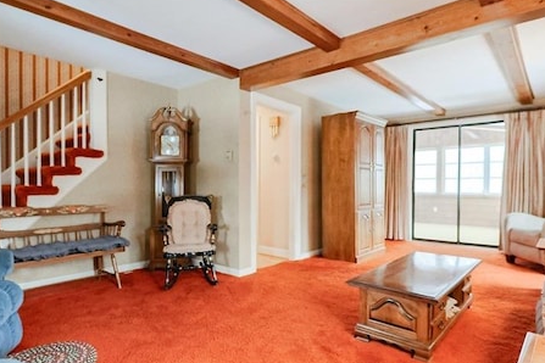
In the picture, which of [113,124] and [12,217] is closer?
[12,217]

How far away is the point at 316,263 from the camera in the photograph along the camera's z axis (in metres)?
4.39

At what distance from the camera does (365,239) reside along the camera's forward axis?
469 cm

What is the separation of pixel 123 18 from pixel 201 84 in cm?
156

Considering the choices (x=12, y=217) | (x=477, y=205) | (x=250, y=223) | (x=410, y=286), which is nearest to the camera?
(x=410, y=286)

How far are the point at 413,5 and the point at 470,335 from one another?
237 centimetres

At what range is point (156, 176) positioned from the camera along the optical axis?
3.98m

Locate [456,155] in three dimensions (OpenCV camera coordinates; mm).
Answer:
(3185, -432, 5848)

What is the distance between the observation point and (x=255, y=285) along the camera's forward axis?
3395 mm

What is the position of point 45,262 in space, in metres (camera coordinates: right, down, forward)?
(-1.97, 0.71, 2.83)

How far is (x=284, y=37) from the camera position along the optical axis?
118 inches

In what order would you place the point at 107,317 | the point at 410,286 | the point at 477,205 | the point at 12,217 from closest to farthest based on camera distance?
the point at 410,286, the point at 107,317, the point at 12,217, the point at 477,205

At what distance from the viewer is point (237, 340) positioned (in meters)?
2.17

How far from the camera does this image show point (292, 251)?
4637 millimetres

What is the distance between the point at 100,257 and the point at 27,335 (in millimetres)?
1497

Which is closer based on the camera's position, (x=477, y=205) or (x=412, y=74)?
(x=412, y=74)

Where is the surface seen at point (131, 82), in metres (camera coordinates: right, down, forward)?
(-1.70, -1.17, 4.07)

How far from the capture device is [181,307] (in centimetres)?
275

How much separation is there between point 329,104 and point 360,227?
2.04 m

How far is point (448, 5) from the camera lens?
2.50 metres

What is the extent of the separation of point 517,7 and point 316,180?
320cm

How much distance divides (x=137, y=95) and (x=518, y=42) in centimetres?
400

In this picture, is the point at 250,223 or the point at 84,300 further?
the point at 250,223
